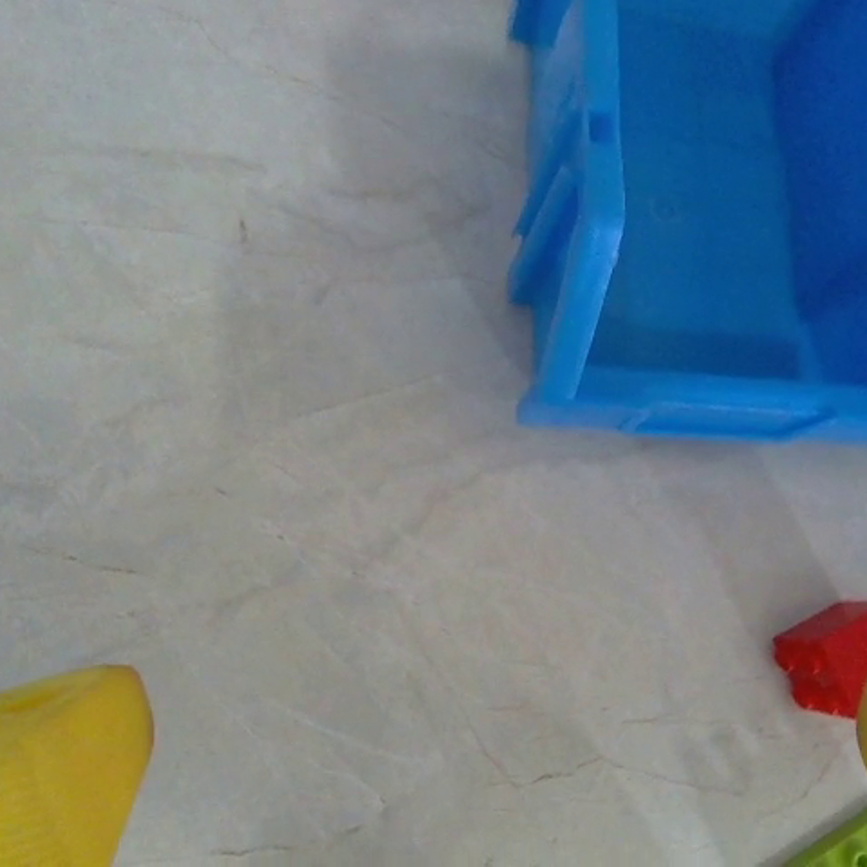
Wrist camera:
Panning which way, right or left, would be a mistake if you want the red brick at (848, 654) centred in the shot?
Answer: left
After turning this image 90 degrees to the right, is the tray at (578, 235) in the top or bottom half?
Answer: bottom
